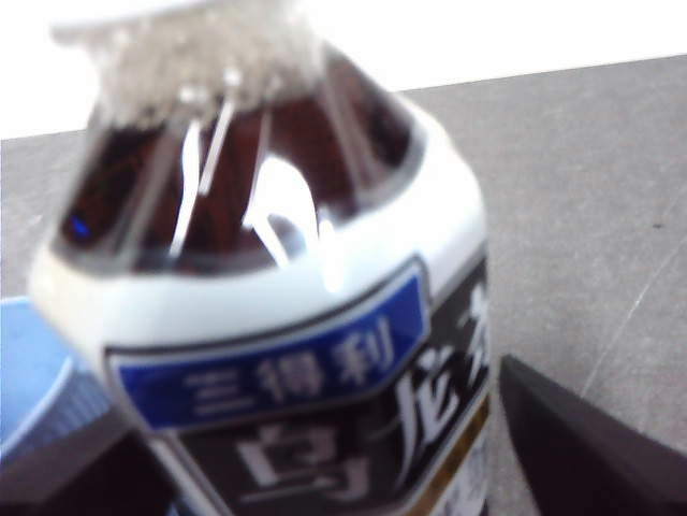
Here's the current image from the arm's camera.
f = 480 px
Query: The spot at (646,224) — depth? Reply in plain English.
Result: Relative to the camera, the spot at (646,224) sits at a depth of 0.304 m.
Query: What's the depth of the spot at (126,262) in this frame? Reply in plain English.
Result: The distance from the camera to the spot at (126,262) is 0.052 m.
Query: what depth is the spot at (334,34) at
Reply in plain English.
Result: The spot at (334,34) appears at a camera distance of 0.532 m.
Query: which is deeper the spot at (141,157) or the spot at (560,100)
Reply in plain English.
Result: Between the spot at (560,100) and the spot at (141,157), the one that lies farther from the camera is the spot at (560,100).
Query: What's the distance from my viewpoint to the spot at (447,373)? Reply in plain English.
Result: From the viewpoint of this photo, the spot at (447,373) is 0.065 m away.
Query: Checking: how far is the spot at (191,258) from my camera right now? Reply in plain English.
Result: In this image, the depth of the spot at (191,258) is roughly 0.050 m.
